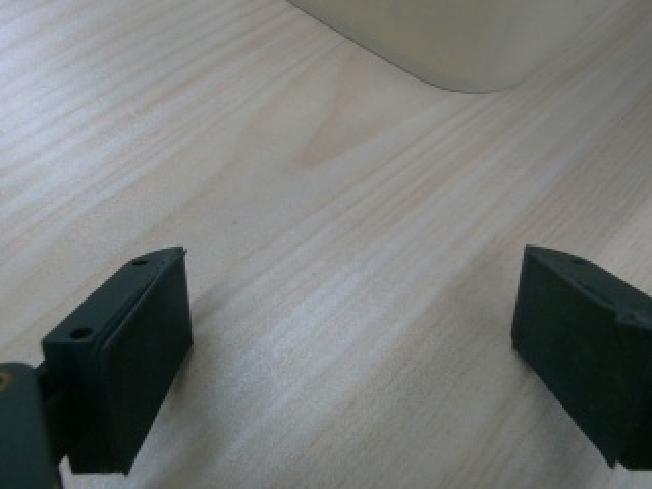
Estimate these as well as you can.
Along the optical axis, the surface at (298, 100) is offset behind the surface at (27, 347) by 42 mm.
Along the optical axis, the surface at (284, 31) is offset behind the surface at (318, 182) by 32 mm.
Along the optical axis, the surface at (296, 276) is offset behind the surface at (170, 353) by 30 mm.
